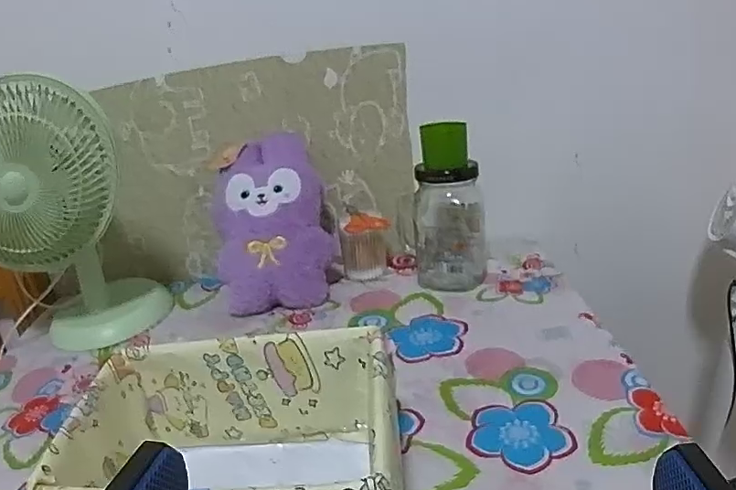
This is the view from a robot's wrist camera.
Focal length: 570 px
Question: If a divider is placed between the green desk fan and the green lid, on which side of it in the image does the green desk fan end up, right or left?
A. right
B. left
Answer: B.

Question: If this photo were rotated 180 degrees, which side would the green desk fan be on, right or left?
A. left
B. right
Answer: B.

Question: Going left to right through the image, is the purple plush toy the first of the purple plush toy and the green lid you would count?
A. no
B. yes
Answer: B.

